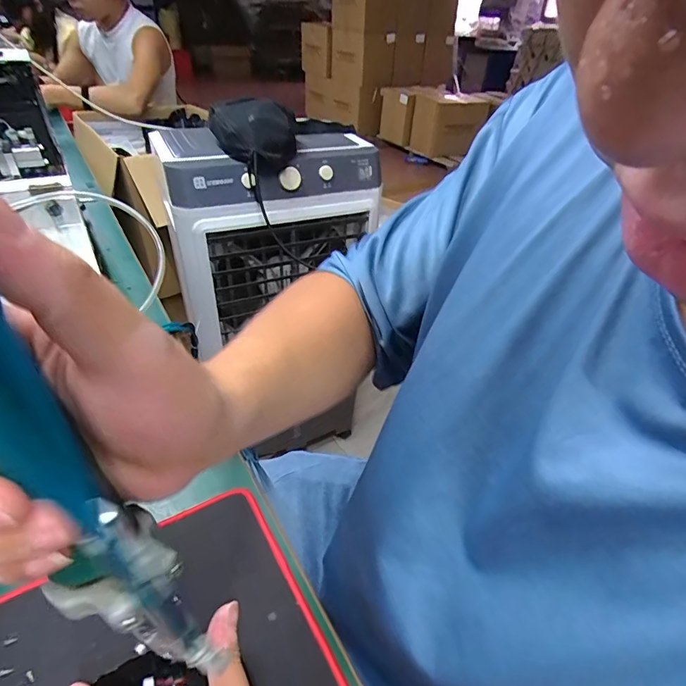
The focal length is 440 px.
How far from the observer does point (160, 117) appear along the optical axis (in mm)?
1280

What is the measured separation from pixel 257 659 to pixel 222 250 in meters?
0.66

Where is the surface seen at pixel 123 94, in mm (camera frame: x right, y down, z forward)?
(-586, -663, 1165)

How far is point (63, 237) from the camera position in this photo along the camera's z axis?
0.64 meters

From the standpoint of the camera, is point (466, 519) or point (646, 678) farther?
point (466, 519)

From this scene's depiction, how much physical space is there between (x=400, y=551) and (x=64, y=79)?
1.66 m

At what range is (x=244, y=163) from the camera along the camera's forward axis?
75.0 cm

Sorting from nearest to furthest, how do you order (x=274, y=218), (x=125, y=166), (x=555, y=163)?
(x=555, y=163)
(x=274, y=218)
(x=125, y=166)

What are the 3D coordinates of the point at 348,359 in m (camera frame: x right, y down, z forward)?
(0.004, 0.013, 0.338)

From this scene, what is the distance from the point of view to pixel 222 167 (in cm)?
74.1

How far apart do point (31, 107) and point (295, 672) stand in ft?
2.69

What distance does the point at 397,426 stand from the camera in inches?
11.85

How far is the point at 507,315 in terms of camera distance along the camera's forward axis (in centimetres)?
23.9

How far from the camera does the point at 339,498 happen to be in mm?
530

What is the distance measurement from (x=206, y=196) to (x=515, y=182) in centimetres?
60.6

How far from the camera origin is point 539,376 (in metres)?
0.22

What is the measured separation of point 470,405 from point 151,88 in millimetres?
1531

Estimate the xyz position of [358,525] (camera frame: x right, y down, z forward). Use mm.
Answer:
(11, 130, 312)

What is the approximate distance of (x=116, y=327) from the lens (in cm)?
13.8

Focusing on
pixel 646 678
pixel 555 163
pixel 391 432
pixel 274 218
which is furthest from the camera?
pixel 274 218

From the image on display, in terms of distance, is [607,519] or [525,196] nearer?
[607,519]

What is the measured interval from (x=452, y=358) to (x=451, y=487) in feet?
0.25

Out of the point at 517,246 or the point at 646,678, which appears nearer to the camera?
the point at 646,678
